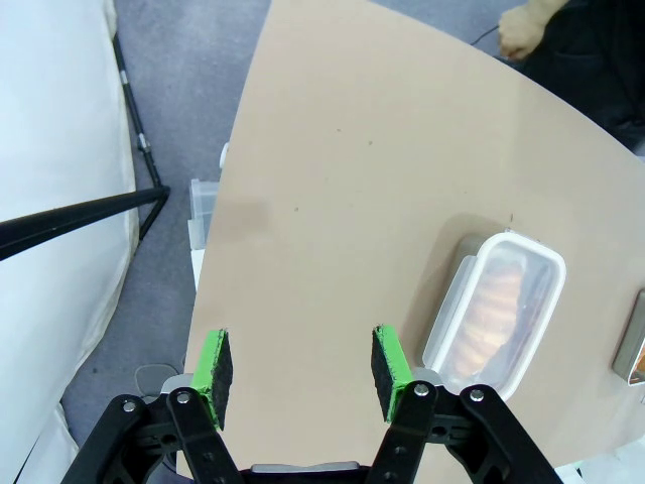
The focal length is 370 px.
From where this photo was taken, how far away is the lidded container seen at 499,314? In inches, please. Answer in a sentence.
The camera is separated from the lidded container seen at 499,314 by 15 inches.
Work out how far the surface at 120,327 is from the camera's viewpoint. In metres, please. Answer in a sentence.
From where the picture was taken, the surface at 120,327 is about 1.37 metres away.
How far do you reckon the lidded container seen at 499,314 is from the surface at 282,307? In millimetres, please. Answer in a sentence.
Taking depth into account, the lidded container seen at 499,314 and the surface at 282,307 are 251 millimetres apart.
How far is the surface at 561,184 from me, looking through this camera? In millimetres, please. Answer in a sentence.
The surface at 561,184 is at a depth of 395 millimetres.
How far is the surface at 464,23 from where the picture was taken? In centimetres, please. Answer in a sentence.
The depth of the surface at 464,23 is 122 centimetres.
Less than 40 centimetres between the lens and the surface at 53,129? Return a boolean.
false
